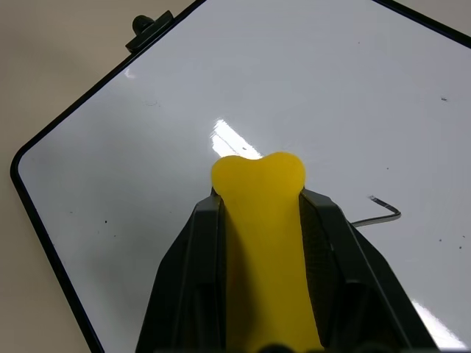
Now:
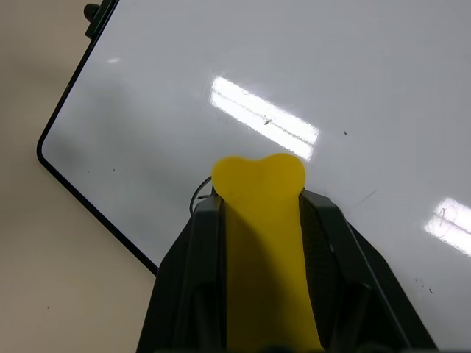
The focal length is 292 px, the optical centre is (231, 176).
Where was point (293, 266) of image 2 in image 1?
moved
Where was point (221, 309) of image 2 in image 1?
on the gripper
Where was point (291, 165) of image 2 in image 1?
moved
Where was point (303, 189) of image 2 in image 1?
on the gripper
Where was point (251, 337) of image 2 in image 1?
moved
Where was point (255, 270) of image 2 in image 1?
moved
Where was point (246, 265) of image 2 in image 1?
moved
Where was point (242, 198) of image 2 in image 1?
moved
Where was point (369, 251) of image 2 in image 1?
on the gripper
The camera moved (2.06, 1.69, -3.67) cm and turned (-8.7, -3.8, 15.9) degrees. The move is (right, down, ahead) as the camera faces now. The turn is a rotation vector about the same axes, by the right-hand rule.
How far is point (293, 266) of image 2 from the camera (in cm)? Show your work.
In image 1: it moved, so can't triangulate
Depth by eye ≈ 8.8 cm
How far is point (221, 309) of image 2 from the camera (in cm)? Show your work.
In image 1: it moves with the camera, so can't triangulate
Depth by eye ≈ 6.8 cm
